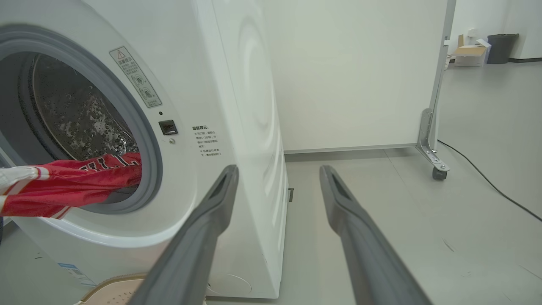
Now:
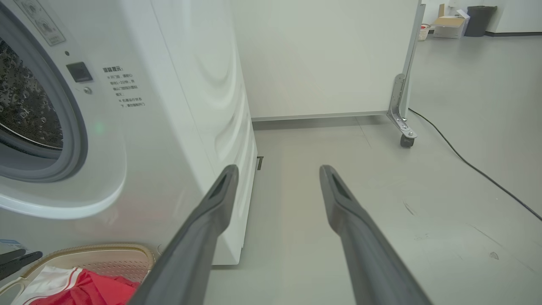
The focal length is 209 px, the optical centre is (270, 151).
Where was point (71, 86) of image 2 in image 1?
[158, 138]
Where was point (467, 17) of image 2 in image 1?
[488, 45]
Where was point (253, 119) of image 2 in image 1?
[285, 152]
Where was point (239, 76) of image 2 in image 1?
[276, 116]
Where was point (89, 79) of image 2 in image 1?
[175, 132]
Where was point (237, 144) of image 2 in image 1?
[276, 179]
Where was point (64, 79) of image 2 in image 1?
[153, 132]
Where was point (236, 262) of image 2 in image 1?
[276, 295]
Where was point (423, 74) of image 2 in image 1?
[449, 104]
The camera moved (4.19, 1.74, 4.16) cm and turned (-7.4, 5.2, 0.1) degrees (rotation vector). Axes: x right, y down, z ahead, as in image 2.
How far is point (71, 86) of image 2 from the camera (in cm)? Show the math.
Match in image 1: (158, 138)
Lens distortion: too large to triangulate
Estimated depth ≈ 21.6 cm
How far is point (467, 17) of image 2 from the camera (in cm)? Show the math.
Match in image 1: (488, 45)
Lens distortion: too large to triangulate
Estimated depth ≈ 195.1 cm
